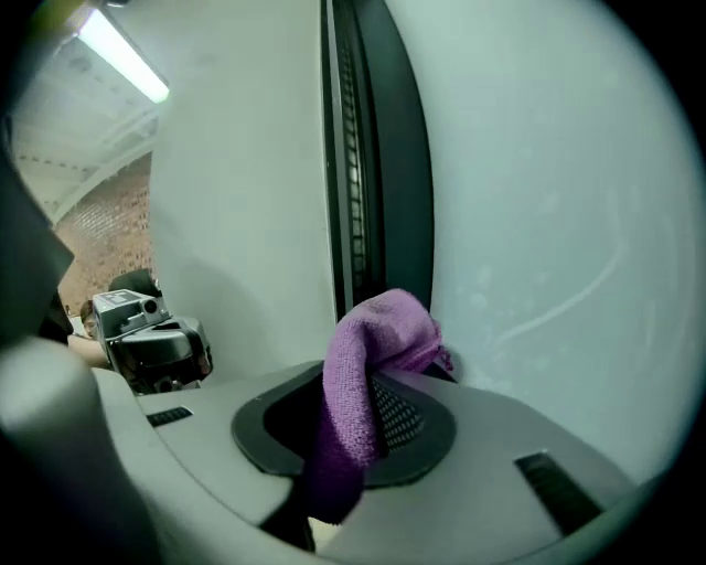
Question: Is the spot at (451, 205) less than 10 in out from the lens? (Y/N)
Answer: Y

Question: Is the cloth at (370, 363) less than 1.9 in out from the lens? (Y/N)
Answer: N

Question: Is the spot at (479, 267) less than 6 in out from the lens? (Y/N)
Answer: Y

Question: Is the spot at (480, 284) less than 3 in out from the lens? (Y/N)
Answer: N

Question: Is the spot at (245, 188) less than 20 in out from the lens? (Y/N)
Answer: Y

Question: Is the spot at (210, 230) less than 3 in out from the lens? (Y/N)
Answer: N

